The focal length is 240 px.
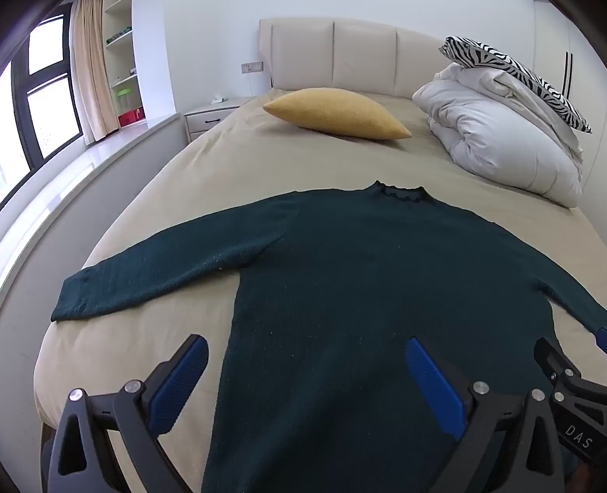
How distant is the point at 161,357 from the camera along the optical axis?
172mm

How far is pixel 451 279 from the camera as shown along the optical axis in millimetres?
254

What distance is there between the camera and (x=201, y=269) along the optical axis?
251mm

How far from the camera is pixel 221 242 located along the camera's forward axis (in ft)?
0.948

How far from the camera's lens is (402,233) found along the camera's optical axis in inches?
12.37

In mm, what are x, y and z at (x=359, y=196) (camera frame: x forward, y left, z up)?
(379, -91, 83)

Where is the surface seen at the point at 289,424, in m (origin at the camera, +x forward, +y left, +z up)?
(0.149, 0.011, -0.137)

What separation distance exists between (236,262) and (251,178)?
205 mm

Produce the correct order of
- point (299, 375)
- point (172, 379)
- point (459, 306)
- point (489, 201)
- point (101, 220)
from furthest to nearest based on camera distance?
point (101, 220), point (489, 201), point (459, 306), point (299, 375), point (172, 379)

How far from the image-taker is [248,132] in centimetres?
63.3

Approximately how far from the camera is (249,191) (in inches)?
14.88

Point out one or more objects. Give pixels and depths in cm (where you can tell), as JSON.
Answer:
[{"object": "mustard yellow cushion", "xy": [337, 112], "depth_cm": 56.4}, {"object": "dark green sweater", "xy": [344, 277], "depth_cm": 25.5}, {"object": "bed", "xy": [211, 167], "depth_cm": 45.3}, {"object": "zebra-print pillow", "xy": [517, 73]}, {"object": "bundled white duvet", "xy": [501, 132]}]

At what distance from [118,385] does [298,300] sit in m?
0.201

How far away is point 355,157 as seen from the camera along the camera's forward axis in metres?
0.500

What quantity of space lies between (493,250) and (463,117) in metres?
0.439

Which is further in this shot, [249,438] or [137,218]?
[137,218]

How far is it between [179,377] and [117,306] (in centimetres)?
21.7

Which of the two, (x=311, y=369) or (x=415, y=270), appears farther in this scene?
(x=415, y=270)
